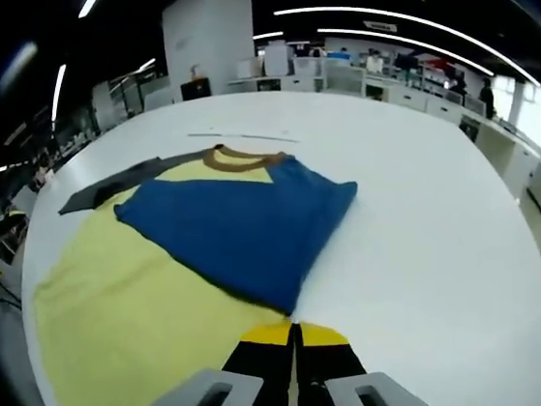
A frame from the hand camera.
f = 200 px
camera range to the blue sleeve at <240, 226> - 181 mm
the thin pale strip at <240, 135> camera depth - 397 mm
viewer distance to the spot at <343, 339> - 74 mm
less depth (the brown collar at <240, 159> vs the spot at <282, 202>) - the spot at <282, 202>
